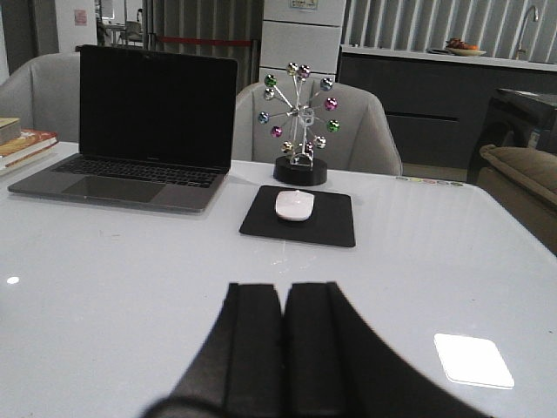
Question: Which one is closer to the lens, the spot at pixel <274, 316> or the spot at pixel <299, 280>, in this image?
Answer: the spot at pixel <274, 316>

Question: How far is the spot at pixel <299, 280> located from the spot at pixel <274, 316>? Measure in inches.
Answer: roughly 15.7 inches

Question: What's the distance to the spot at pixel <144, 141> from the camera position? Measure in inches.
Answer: roughly 32.4 inches

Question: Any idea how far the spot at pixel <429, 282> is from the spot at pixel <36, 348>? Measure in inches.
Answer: roughly 16.3 inches

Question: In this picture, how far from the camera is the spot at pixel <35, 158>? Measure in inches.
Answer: roughly 31.5 inches

